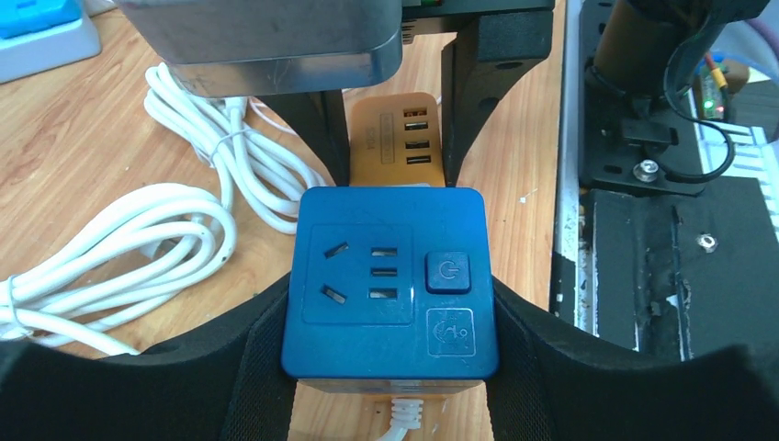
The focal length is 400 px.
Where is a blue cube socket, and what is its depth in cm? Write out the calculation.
Position in the image: (390, 330)
Edge pixels: (289, 290), (491, 290)
Span in pixels = 491 - 289 = 202 px
Actual span ~ 5.8 cm
Distance from the camera = focal length * actual span / span in pixels = 400 * 5.8 / 202 = 11.5 cm
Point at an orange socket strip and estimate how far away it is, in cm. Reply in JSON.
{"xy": [393, 133], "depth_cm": 21.0}
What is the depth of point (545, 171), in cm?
25.4
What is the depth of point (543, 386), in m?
0.079
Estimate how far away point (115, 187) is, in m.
0.265
